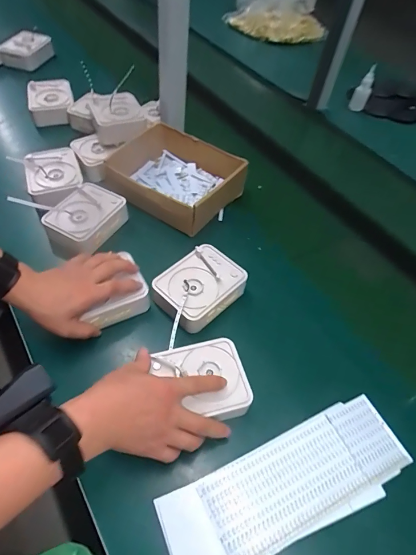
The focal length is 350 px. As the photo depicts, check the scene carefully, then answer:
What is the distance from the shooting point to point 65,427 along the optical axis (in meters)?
0.297

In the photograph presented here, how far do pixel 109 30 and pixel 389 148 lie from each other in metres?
0.946

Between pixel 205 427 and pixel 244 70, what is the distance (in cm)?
112.3

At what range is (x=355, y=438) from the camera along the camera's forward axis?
17.12 inches

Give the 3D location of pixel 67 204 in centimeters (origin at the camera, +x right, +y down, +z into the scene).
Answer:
(-24.4, -12.4, 60.8)

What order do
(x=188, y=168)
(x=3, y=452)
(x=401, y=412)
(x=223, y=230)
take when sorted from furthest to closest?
(x=188, y=168)
(x=223, y=230)
(x=401, y=412)
(x=3, y=452)

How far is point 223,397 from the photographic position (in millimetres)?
426

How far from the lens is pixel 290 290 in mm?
559

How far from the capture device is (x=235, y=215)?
68.4cm

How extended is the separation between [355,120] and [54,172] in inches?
31.10

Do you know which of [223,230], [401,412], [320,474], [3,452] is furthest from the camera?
[223,230]

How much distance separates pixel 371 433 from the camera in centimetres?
44.2

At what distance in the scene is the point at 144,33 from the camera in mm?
1277

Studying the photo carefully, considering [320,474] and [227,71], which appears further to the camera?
[227,71]

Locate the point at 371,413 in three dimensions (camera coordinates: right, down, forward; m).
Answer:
(0.216, 0.180, 0.461)

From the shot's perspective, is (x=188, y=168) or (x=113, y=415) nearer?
(x=113, y=415)

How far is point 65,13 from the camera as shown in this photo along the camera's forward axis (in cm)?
142.3

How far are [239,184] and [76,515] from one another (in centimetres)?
58.1

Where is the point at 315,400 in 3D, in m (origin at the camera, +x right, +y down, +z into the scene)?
(0.175, 0.201, 0.565)

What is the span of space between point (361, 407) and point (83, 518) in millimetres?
368

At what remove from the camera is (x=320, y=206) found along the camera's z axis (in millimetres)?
757

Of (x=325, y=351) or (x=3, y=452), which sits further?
(x=325, y=351)

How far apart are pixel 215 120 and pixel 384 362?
0.722 m
